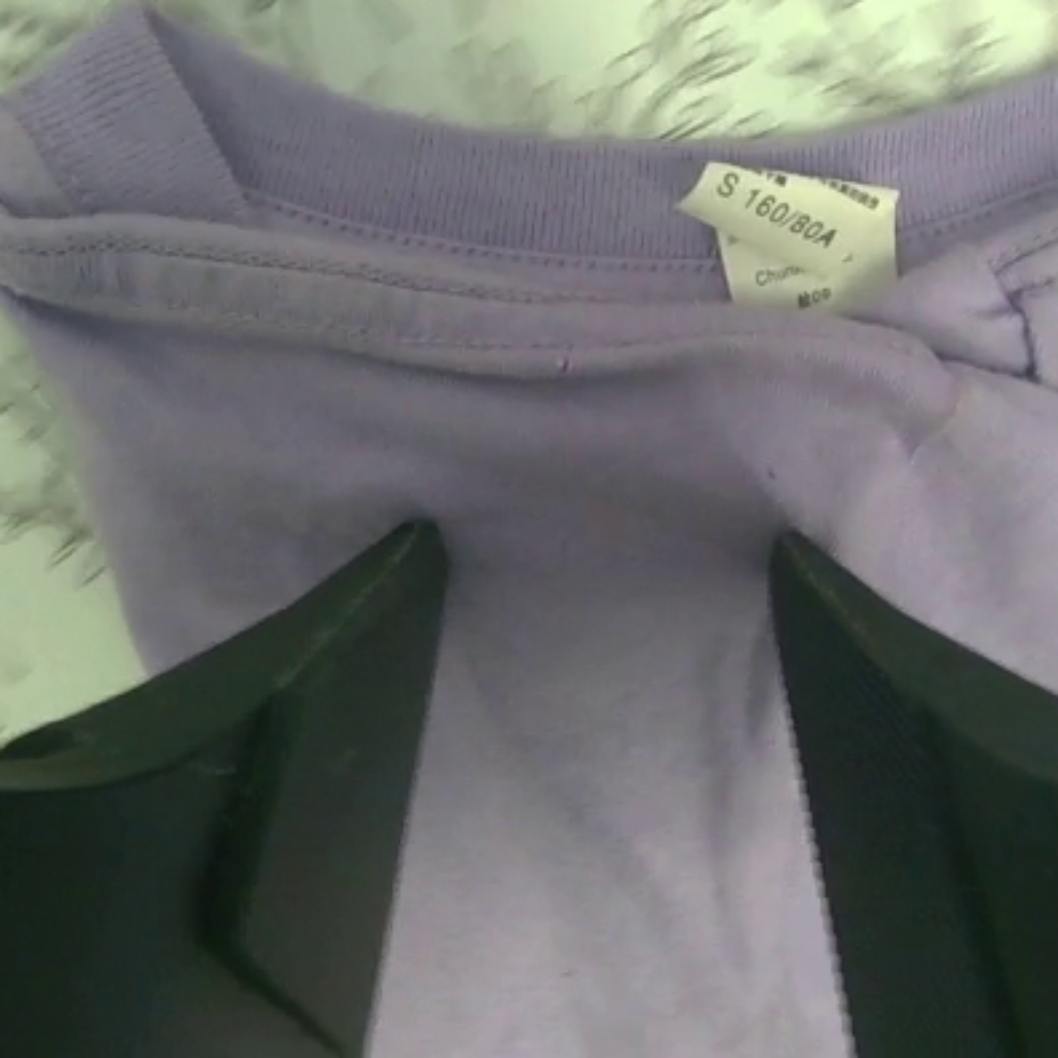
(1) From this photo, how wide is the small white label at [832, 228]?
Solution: 1.1 cm.
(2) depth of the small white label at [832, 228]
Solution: 14.5 cm.
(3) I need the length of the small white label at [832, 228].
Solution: 3.1 cm.
